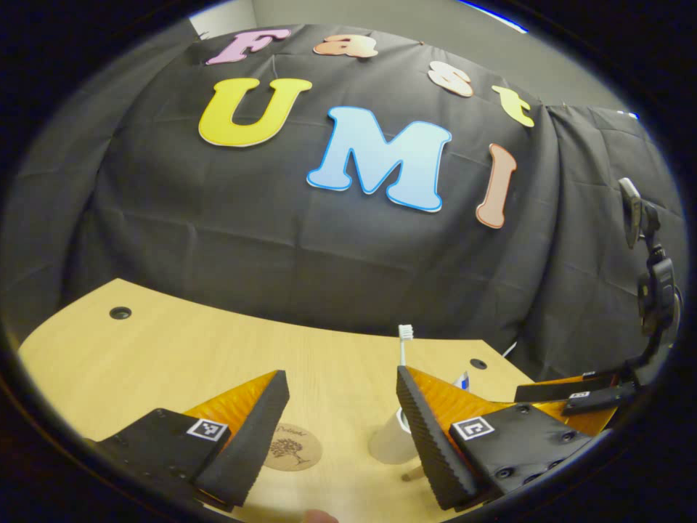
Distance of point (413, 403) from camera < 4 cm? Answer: no
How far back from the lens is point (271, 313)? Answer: I'd estimate 71.3 cm.
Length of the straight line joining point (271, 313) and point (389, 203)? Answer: They're about 54.5 cm apart.
